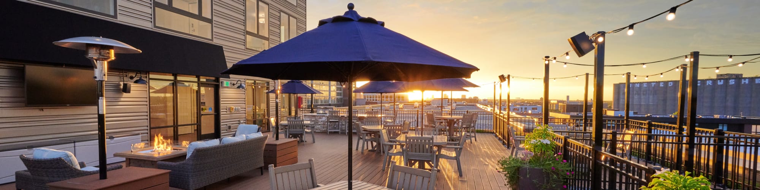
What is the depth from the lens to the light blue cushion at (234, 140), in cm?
509.8
